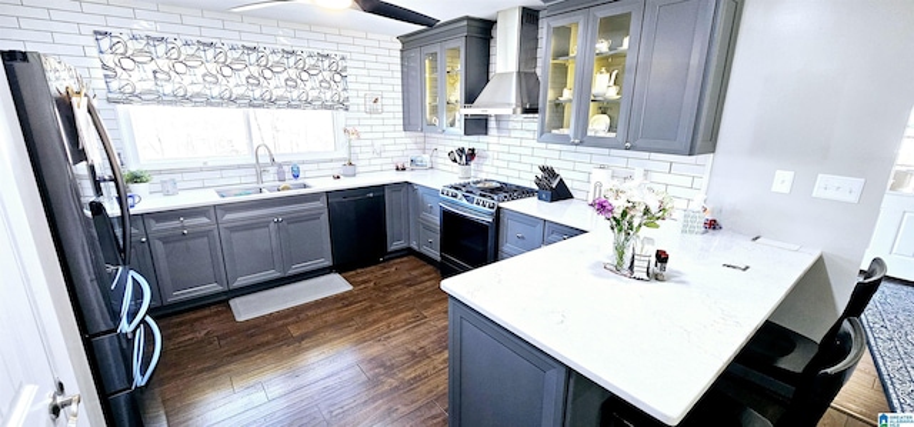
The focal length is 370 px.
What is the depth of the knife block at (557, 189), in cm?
291.4
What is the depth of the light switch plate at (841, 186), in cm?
188.2
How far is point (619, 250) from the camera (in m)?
1.625
